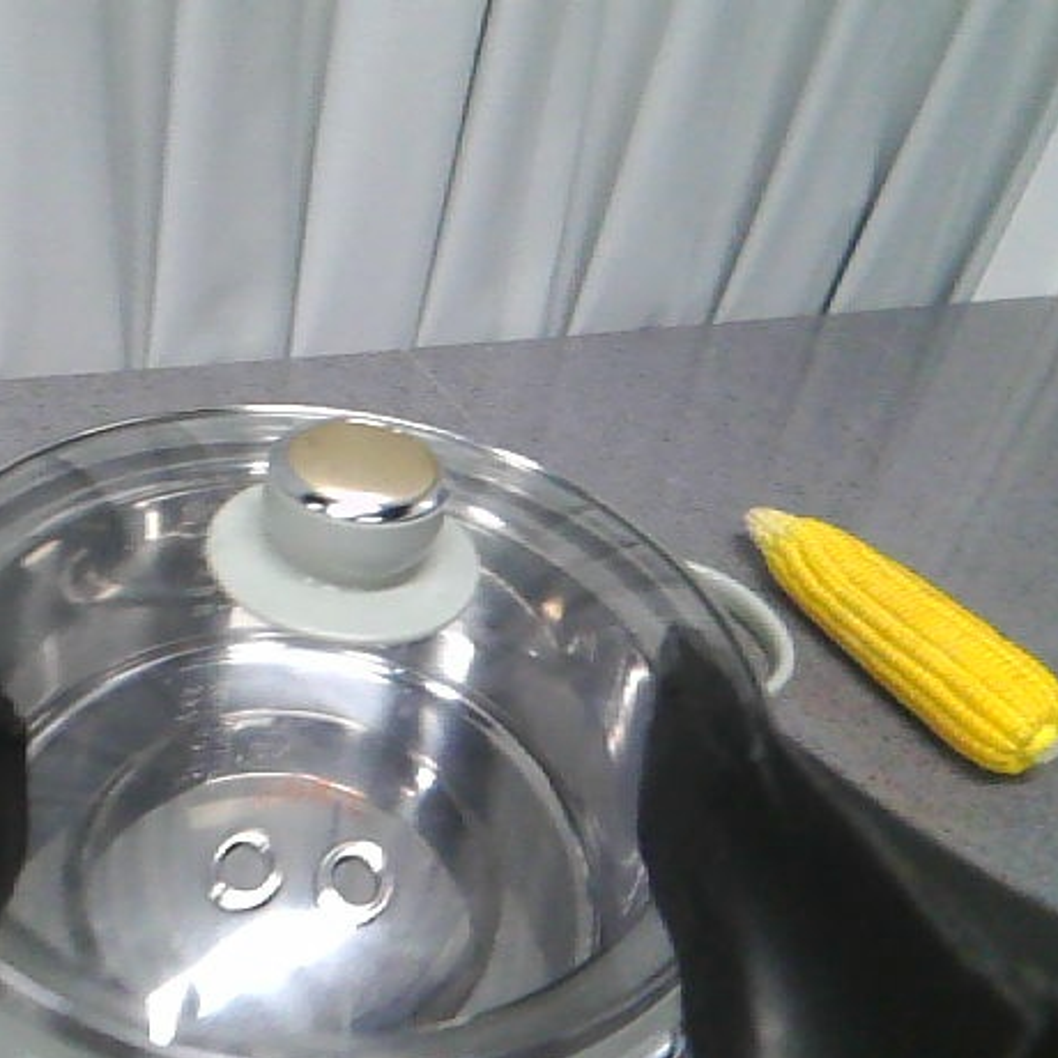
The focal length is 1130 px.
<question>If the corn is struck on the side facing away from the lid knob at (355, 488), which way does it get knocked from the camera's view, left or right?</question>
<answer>Left.</answer>
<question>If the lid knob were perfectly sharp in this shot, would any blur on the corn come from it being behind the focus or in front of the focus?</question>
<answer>Behind the focus.</answer>
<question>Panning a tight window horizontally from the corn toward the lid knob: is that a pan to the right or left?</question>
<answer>Left.</answer>
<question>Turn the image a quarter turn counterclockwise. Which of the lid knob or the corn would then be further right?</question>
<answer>The corn.</answer>
